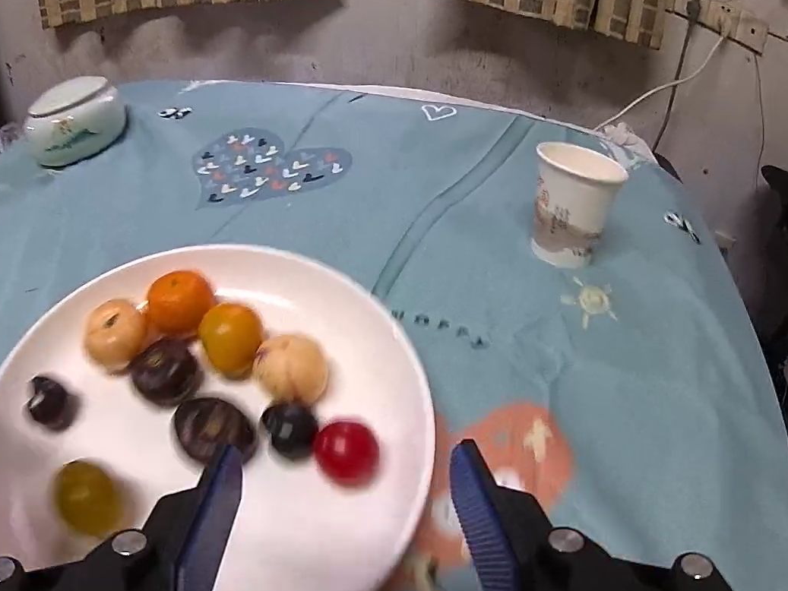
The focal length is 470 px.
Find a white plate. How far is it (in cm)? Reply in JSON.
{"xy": [314, 548], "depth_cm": 20.0}
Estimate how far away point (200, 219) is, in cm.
37.7
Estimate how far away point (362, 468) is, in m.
0.206
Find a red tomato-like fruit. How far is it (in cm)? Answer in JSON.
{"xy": [344, 448], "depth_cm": 20.8}
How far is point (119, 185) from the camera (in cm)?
42.0
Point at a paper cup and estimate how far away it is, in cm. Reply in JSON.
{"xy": [580, 181], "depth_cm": 28.1}
